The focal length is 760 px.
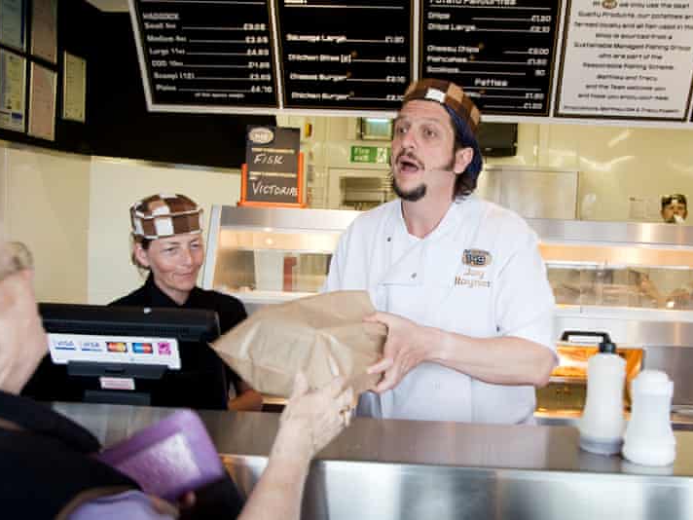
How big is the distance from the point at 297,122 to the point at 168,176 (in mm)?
1748

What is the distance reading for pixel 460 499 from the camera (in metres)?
1.13

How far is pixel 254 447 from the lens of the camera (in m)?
1.18

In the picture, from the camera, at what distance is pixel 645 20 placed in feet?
10.6

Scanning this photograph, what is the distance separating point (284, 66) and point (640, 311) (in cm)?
185

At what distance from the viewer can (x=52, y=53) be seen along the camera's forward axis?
417 centimetres

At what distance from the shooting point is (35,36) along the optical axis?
396 centimetres

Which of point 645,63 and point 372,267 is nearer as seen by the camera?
point 372,267

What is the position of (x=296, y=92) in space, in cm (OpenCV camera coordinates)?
(-23, -77, 349)

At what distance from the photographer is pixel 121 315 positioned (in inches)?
47.5

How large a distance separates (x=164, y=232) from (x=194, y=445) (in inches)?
48.2

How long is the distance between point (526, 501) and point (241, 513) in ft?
1.50

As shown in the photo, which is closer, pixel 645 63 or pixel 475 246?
pixel 475 246

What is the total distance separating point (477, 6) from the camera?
3.22 metres

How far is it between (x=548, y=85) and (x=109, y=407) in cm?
266

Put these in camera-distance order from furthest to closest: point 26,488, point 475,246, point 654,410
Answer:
point 475,246, point 654,410, point 26,488

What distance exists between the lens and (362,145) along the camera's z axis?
7141mm

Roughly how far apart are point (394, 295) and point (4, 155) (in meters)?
2.67

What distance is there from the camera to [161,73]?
11.5 feet

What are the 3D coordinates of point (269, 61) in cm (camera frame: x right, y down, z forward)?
(-35, -90, 343)

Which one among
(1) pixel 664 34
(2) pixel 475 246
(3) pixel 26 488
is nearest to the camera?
(3) pixel 26 488

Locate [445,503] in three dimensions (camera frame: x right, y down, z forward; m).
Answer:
(0.15, 0.37, 1.14)
